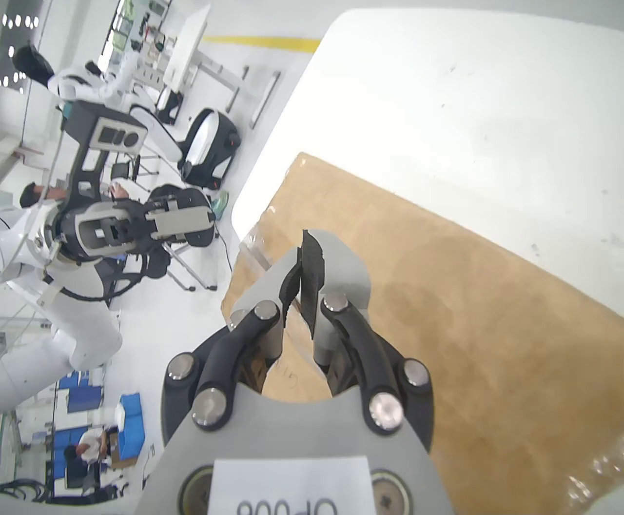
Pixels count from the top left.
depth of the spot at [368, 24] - 16.9 inches
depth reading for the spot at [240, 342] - 2.9 inches
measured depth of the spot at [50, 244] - 8.2 inches
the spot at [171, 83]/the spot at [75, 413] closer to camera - the spot at [171, 83]
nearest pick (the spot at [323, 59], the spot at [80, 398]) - the spot at [323, 59]
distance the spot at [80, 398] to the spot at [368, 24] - 262.3 inches
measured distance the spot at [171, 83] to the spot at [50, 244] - 74.2 inches
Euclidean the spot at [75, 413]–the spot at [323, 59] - 263.0 inches
